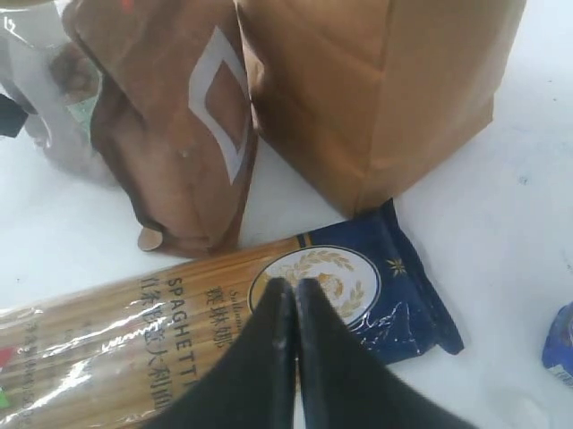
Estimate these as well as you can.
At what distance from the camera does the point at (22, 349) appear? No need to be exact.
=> 9 inches
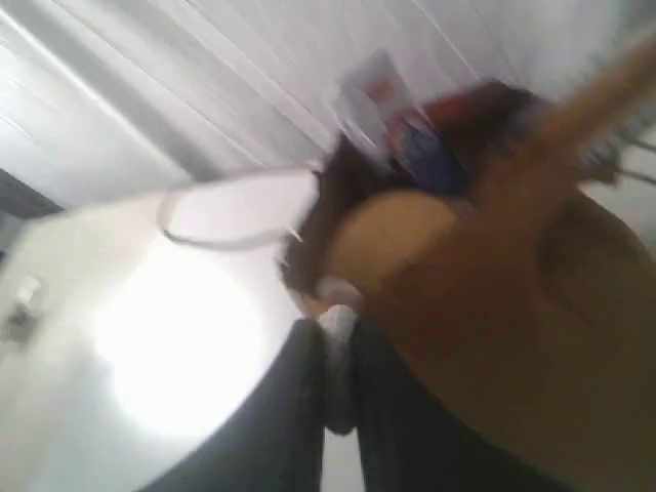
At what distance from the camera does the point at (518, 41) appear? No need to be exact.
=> 24 inches
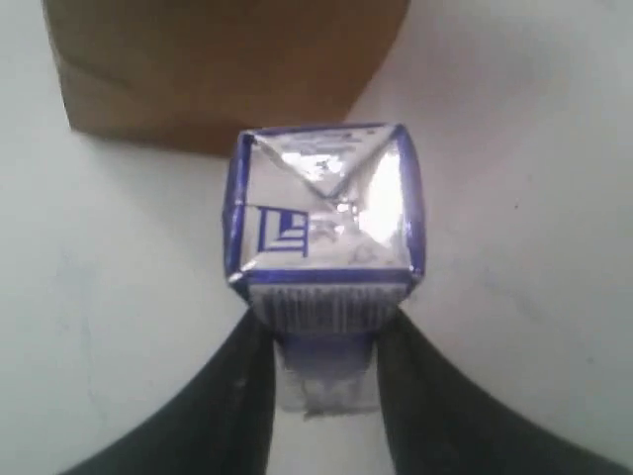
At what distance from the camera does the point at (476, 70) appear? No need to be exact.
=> 15 inches
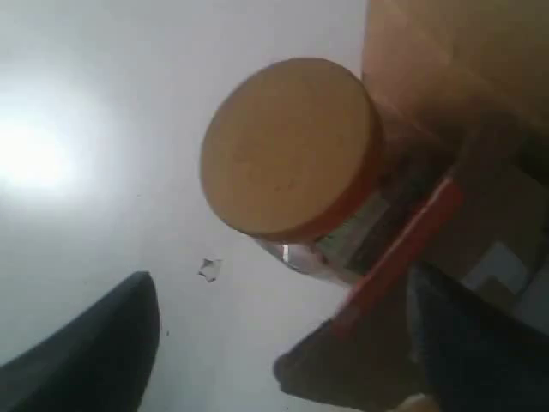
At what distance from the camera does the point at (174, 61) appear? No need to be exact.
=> 21 inches
